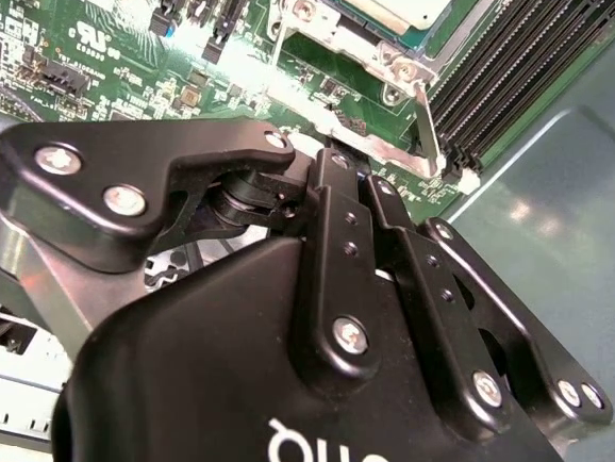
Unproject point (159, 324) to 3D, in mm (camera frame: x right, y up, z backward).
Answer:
(-22, -14, -62)

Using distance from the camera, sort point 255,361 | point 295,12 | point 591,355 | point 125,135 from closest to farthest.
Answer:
point 255,361 → point 125,135 → point 591,355 → point 295,12

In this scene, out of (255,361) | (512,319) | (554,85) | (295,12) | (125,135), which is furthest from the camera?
(554,85)

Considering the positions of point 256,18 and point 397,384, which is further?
point 256,18

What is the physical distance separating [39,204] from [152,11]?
0.109m

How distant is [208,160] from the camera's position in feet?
0.321

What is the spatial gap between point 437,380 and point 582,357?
0.289 ft

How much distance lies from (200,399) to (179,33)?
5.45 inches

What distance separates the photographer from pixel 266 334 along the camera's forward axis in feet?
0.231

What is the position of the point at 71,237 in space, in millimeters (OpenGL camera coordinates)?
(-40, -1, -70)

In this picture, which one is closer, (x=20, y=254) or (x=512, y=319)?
(x=20, y=254)

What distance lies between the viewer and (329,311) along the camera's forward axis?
7.2 cm

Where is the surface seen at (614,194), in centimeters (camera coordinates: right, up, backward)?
(10.7, 1.3, -14.6)

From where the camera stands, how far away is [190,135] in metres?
0.100

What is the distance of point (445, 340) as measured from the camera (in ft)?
0.264

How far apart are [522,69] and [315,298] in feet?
0.506

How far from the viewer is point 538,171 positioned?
180 millimetres

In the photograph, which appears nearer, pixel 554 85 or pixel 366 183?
pixel 366 183

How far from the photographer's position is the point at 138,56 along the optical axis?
0.172 meters

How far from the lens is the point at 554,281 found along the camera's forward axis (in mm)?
154

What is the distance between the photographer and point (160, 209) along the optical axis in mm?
77

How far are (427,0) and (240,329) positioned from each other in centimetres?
13.9

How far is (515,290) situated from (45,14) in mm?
216
